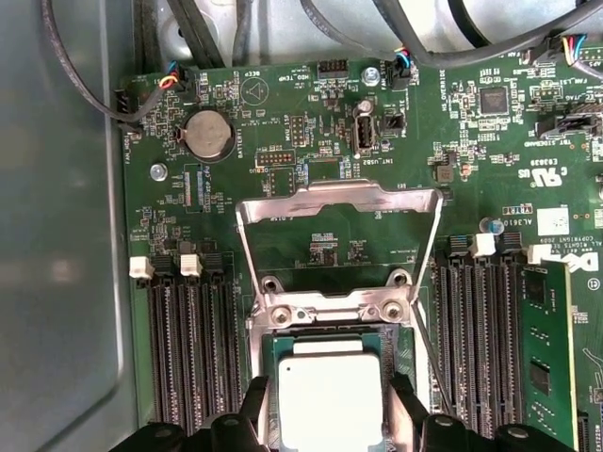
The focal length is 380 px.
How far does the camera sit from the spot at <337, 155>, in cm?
About 16.1 centimetres

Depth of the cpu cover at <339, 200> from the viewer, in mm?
About 161 millimetres

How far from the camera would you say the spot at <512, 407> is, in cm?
About 15.5 centimetres

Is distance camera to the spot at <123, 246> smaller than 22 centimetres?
Yes

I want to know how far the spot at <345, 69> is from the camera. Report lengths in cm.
About 15.6 centimetres

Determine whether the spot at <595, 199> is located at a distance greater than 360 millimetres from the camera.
No

